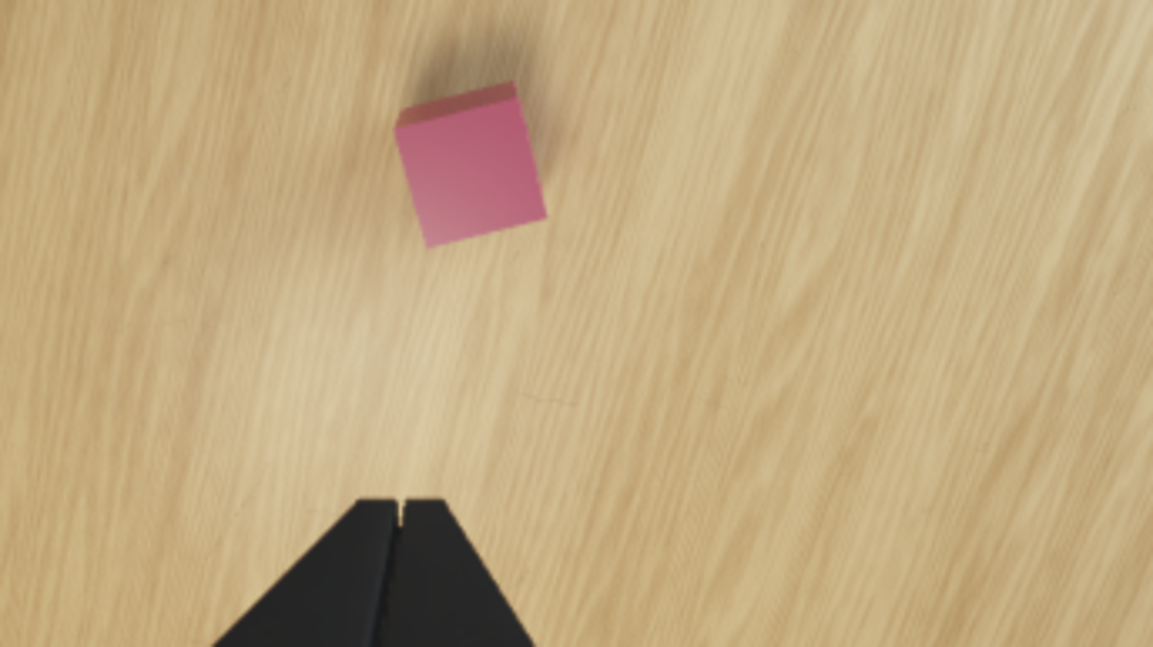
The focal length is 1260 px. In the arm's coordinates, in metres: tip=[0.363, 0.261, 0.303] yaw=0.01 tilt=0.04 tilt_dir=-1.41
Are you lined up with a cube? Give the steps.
Cube: at (470, 165)
Where the gripper would land: (458, 114)
Error right in the picture ~ 0.004 m
Error up in the picture ~ -0.016 m
Picture right, in the arm's axes = (cos(yaw), sin(yaw)) = (cos(0.01), sin(0.01)) = (1.000, 0.010)
Picture up, in the arm's axes = (-sin(yaw), cos(yaw)) = (-0.010, 1.000)
Move = error right * picture right + error up * picture up = 0.004 * (1.000, 0.010) + (-0.016) * (-0.010, 1.000) = (0.004, -0.016) m
Goal = tip + move = (0.363, 0.261) + (0.004, -0.016) = (0.367, 0.245) m
Distance to move = sqrt(0.004**2 + (-0.016)**2) = 0.016 m
Lined up (within 0.02 m)? 0.016 < 0.02, so yes
